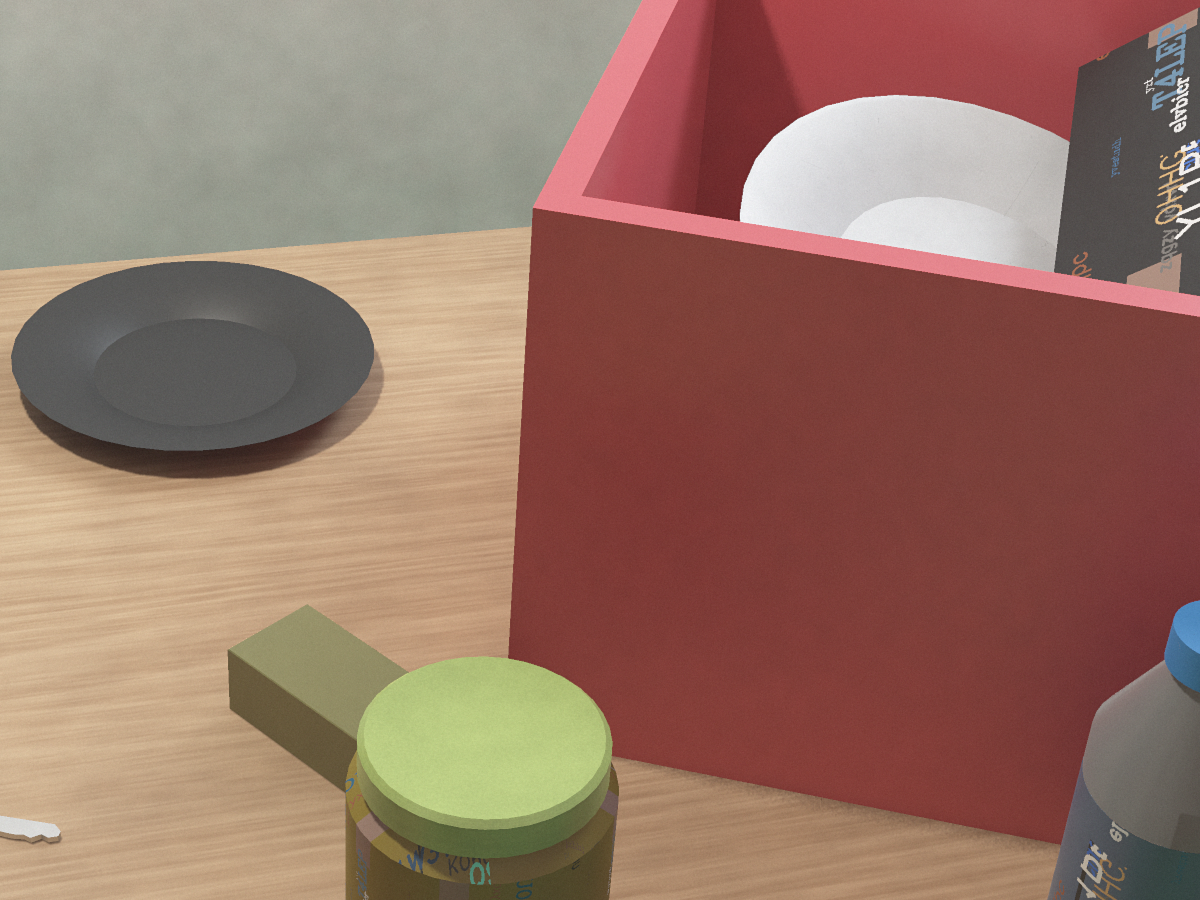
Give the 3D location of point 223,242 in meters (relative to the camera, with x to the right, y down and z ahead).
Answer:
(-0.226, -0.124, 1.333)

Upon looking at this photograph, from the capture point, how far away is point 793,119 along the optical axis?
0.977 m

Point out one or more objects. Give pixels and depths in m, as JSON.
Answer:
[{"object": "plate", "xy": [192, 355], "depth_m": 1.014}]

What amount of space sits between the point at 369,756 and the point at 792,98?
0.441 m

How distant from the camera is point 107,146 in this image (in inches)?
50.29

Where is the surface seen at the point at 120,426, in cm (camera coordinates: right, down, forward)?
(-20.5, -1.0, 95.0)

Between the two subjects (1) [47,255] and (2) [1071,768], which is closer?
(2) [1071,768]

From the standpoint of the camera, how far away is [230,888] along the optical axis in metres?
0.749

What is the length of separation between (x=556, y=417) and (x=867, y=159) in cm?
21.8

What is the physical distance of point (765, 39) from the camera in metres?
0.959

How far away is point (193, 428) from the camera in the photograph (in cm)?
95.9

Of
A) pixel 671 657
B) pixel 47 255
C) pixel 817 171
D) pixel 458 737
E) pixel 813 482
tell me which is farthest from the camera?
pixel 47 255

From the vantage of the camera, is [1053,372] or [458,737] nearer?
[458,737]

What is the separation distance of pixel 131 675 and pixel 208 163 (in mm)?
533

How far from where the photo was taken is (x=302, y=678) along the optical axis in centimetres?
79.6

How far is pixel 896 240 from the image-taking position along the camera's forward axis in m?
0.871

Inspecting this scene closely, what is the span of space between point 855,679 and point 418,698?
18.4cm

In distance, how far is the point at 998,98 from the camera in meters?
0.951
